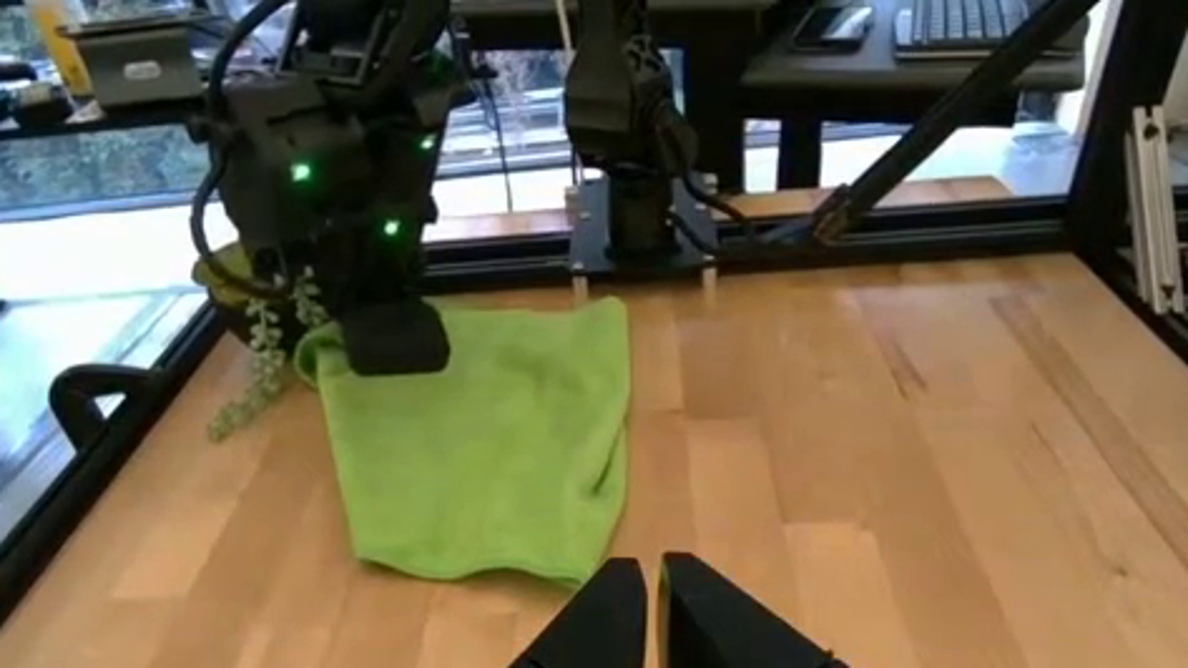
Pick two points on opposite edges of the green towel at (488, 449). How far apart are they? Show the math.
True size ≈ 17.6 cm
Endpoints: (336, 459), (624, 441)
Apparent size = √((624 − 336)² + (459 − 441)²) = 289 px
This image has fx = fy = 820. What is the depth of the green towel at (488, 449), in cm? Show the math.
Depth = focal length × true size / apparent size = 820 × 17.6 / 289 = 49.9 cm
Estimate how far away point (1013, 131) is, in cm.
83.5
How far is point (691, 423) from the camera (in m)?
0.512
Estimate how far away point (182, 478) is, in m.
0.520
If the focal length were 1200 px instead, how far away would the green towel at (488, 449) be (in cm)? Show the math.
Depth = focal length × true size / apparent size = 1200 × 17.6 / 289 = 73.1 cm
